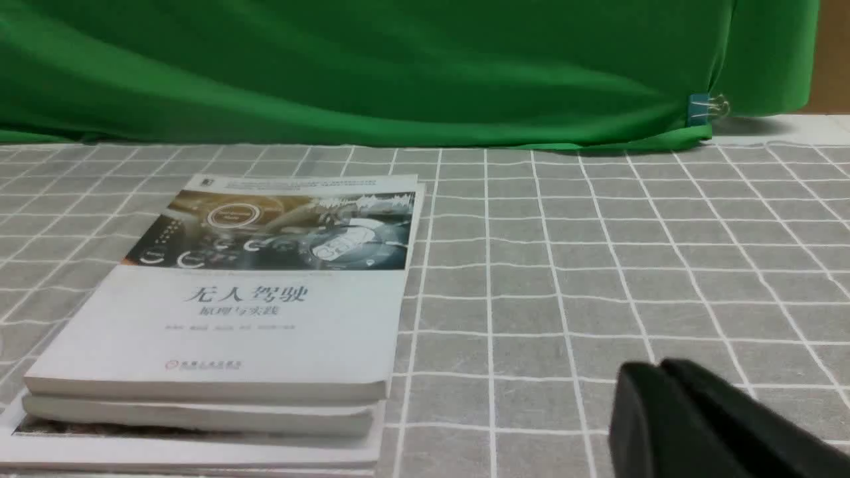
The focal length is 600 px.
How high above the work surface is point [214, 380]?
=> 2.1 cm
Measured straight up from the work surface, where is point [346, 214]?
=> 2.5 cm
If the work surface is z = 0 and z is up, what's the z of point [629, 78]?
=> 5.9 cm
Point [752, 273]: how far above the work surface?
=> 0.0 cm
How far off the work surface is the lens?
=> 23.7 cm
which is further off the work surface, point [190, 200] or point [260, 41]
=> point [260, 41]
